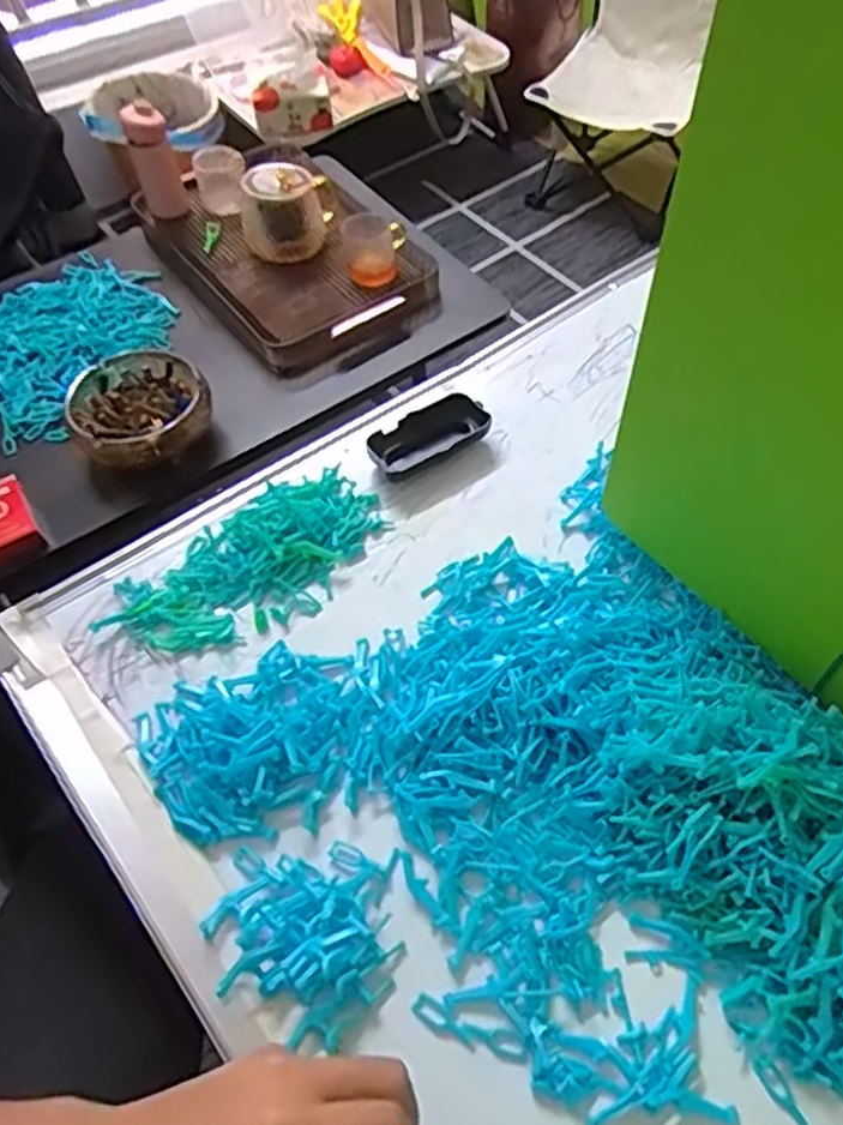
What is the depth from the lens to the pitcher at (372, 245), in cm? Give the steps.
Edge pixels: (368, 212), (368, 289)
True size across the line of sight ≈ 9.5 cm
Apparent size = 289 - 212 = 77 px
Focal length ≈ 790 px
Depth = focal length × true size / apparent size = 790 × 9.5 / 77 = 97.5 cm
